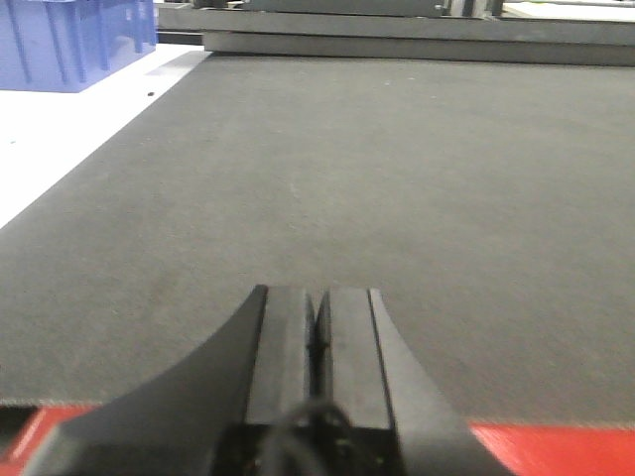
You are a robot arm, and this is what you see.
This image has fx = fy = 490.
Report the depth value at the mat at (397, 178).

48.7 centimetres.

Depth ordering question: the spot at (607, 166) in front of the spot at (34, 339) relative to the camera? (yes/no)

No.

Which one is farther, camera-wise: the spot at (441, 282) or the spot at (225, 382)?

The spot at (441, 282).

